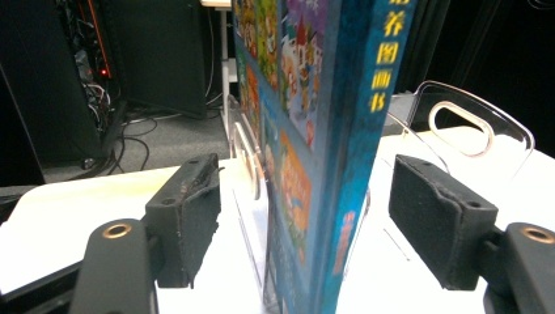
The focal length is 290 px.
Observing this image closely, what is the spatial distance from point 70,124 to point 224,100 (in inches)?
33.05

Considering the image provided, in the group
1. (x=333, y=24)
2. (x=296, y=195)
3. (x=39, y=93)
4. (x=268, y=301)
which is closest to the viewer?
(x=333, y=24)

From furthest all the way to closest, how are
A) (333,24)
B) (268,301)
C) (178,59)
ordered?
(178,59)
(268,301)
(333,24)

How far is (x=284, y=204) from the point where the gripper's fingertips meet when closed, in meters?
0.029

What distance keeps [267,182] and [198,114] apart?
1.581 meters

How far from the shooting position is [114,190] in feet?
1.211

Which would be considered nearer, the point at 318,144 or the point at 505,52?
the point at 318,144

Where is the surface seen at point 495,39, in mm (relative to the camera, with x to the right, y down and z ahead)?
(968, -527, 1258)

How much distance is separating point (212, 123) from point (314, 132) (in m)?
1.822

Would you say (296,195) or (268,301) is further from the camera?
(268,301)

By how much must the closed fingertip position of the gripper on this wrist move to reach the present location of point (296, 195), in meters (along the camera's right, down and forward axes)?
(-0.002, 0.007, -0.002)

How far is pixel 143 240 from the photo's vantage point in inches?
2.40

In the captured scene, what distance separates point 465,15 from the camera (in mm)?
1228

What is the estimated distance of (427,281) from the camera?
28.0cm

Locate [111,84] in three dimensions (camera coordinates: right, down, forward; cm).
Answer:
(-98.1, -43.3, 166.5)

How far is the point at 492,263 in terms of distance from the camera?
0.066 m

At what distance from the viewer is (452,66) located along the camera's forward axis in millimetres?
1364

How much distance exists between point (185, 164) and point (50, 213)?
0.335 meters

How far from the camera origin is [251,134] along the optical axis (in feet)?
0.700

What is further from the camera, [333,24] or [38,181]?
[38,181]

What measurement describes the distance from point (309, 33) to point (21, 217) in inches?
15.57

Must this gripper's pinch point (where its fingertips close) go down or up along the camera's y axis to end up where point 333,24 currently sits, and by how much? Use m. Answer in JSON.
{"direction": "up", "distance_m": 0.036}

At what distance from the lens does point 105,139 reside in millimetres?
1440

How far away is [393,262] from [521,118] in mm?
1363

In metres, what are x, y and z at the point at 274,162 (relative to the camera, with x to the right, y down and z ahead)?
(-0.002, 0.003, 0.151)

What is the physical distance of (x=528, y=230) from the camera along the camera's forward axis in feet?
0.209

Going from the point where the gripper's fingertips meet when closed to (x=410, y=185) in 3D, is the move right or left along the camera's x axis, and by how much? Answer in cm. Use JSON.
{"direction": "right", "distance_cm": 3.2}
